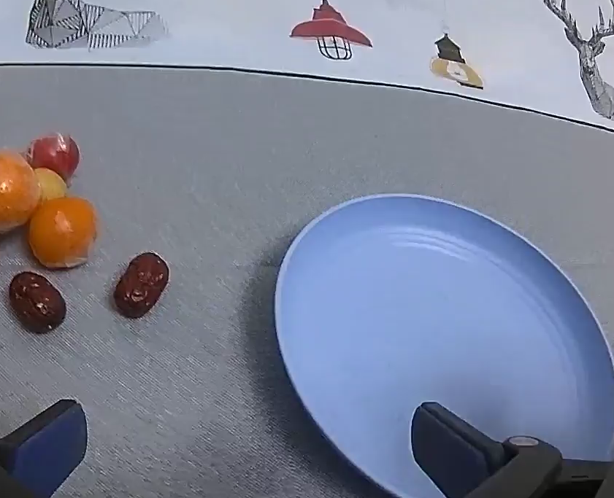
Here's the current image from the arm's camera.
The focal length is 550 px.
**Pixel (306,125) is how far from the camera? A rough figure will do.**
I'd estimate 0.40 meters.

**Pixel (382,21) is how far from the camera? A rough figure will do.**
I'd estimate 0.51 meters.

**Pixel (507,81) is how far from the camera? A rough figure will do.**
I'd estimate 0.55 meters.

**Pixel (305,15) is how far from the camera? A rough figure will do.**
I'd estimate 0.48 meters.

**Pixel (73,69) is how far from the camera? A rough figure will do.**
I'd estimate 0.38 meters.

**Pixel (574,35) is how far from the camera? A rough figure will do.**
I'd estimate 0.60 meters.

